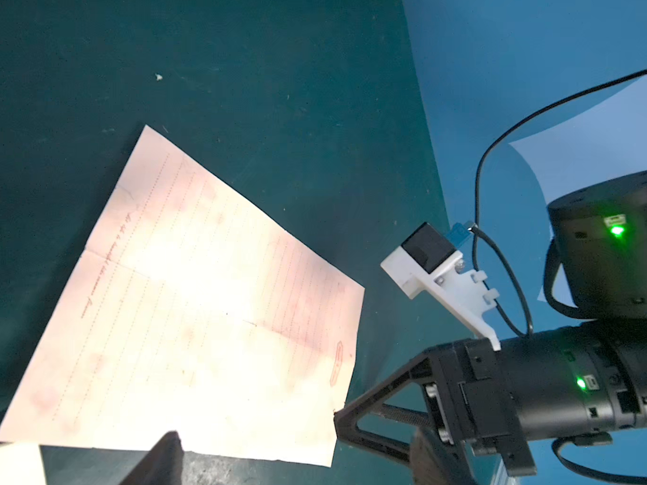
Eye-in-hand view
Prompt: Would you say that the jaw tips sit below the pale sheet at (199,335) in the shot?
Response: yes

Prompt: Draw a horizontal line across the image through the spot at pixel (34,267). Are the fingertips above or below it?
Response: below

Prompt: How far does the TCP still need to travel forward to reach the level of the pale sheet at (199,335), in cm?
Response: 8 centimetres

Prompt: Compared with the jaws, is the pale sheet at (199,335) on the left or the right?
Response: left

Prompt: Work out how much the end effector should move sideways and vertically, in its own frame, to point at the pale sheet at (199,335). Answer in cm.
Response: 5 centimetres left, 3 centimetres down

